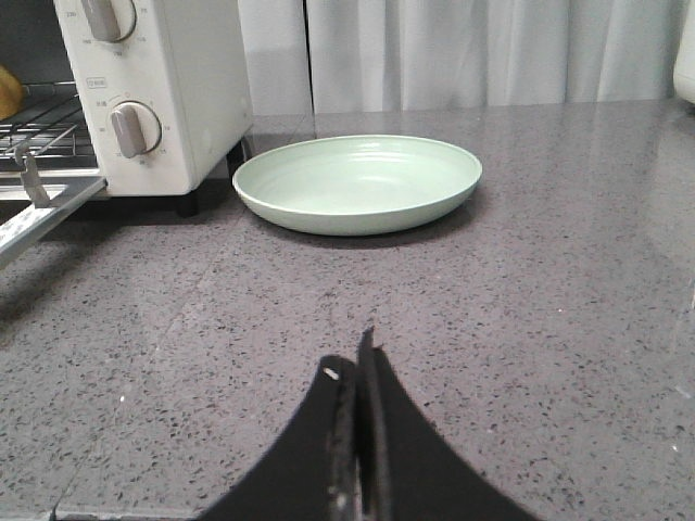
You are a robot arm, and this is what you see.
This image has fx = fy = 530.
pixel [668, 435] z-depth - 8.0in.
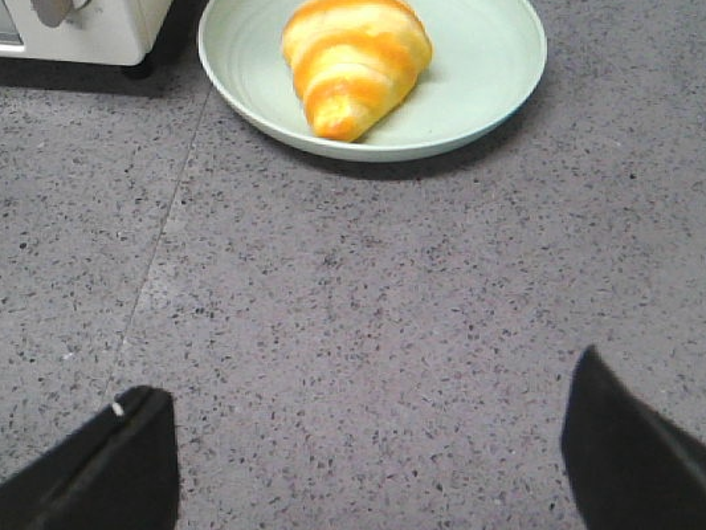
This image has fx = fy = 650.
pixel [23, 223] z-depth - 12.5in.
